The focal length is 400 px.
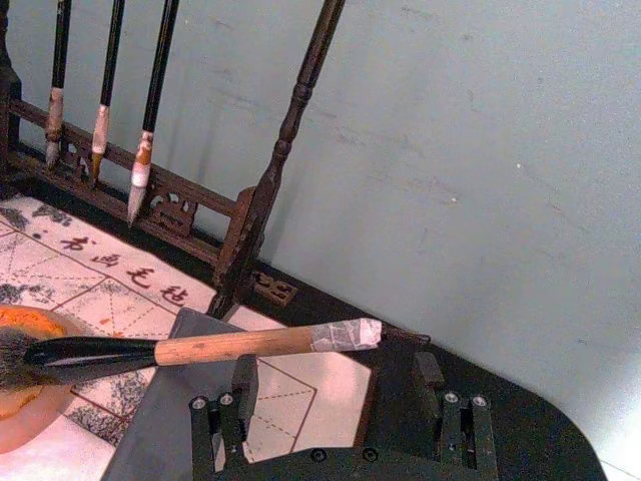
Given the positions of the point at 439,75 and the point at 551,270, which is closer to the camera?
the point at 439,75

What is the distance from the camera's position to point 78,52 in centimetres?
44.1

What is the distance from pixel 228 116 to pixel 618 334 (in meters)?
0.46

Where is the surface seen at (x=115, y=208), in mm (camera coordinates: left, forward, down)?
(171, 331, -27)

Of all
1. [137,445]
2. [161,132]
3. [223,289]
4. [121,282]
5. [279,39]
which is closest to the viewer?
[137,445]

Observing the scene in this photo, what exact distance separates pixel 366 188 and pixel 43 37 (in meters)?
0.41

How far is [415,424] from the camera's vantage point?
1.074 feet

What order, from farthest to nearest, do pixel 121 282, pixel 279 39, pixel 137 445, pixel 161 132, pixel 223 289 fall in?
pixel 161 132
pixel 279 39
pixel 121 282
pixel 223 289
pixel 137 445

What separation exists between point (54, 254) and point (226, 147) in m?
0.20

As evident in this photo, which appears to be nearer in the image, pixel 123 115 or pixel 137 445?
pixel 137 445

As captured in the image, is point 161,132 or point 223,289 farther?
point 161,132

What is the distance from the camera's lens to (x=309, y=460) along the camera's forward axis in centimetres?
10.0

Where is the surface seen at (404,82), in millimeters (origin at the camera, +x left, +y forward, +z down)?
(-79, 361, -145)

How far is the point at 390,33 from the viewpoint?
349 millimetres

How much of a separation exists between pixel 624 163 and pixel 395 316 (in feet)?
0.85

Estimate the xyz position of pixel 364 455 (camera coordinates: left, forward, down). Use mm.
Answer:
(-12, 102, 56)

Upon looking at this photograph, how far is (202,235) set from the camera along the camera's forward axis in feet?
1.47

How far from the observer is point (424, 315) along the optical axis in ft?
1.44

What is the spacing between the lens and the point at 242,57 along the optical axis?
15.50 inches

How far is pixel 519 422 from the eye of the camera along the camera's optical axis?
1.247ft

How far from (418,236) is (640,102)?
21.2 cm

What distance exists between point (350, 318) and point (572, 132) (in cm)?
27.3

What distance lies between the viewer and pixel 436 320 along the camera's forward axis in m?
0.44
